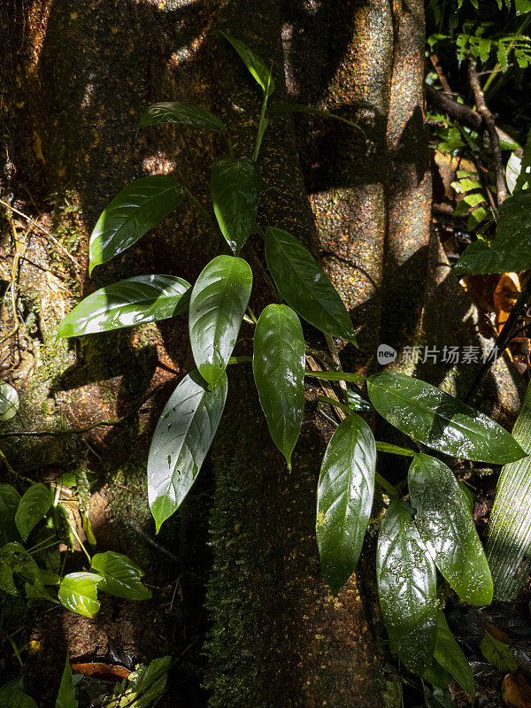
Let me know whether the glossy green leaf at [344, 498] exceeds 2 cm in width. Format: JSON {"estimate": true}
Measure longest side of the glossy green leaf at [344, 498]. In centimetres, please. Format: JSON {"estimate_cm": 16}
